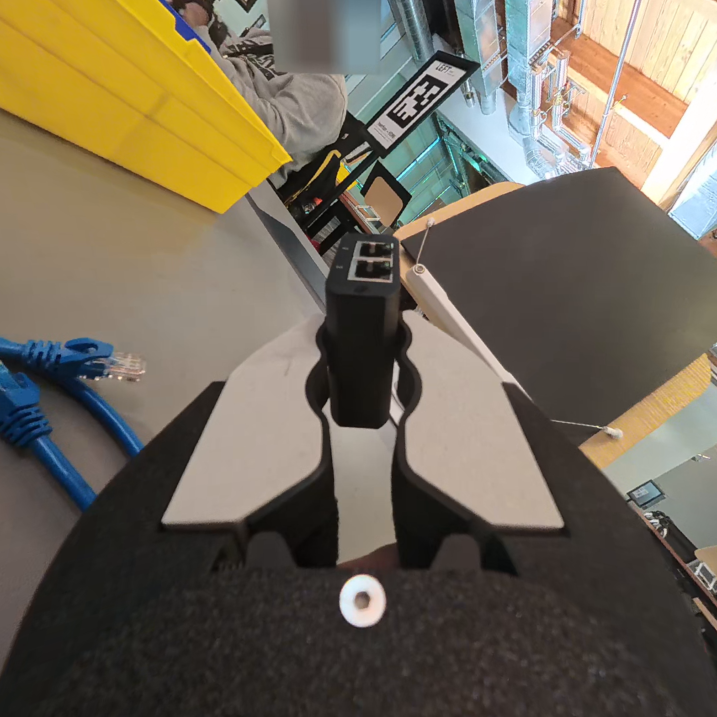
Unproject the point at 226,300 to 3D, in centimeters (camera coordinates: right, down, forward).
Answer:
(-11.1, -4.9, 31.0)

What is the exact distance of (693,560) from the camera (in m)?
3.412

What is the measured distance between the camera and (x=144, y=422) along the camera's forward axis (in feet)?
0.573

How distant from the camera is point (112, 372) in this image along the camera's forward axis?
0.508ft

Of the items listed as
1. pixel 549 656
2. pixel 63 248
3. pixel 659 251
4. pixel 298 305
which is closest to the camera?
pixel 549 656

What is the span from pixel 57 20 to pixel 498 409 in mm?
314

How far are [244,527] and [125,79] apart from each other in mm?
321

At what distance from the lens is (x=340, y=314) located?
10.4cm

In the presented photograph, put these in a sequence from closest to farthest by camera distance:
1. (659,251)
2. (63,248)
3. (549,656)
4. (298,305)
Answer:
(549,656)
(63,248)
(298,305)
(659,251)

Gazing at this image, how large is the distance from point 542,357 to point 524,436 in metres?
0.336

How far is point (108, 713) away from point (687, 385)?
500mm

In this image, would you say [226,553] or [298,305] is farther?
[298,305]

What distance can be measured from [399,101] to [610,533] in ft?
4.128

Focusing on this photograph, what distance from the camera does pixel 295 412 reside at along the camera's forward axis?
3.35 inches

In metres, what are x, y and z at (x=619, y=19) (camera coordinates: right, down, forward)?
(2.354, -3.063, 3.167)

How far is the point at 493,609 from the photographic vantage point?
0.162 feet

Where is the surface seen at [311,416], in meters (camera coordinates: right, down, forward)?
(-0.011, 0.013, 0.084)

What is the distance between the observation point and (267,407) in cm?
8.6

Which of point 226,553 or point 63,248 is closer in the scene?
point 226,553

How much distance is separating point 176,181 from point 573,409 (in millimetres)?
440

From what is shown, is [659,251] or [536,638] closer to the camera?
[536,638]

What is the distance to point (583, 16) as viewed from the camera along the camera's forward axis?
136.95 inches

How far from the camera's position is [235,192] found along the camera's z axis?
39.8cm
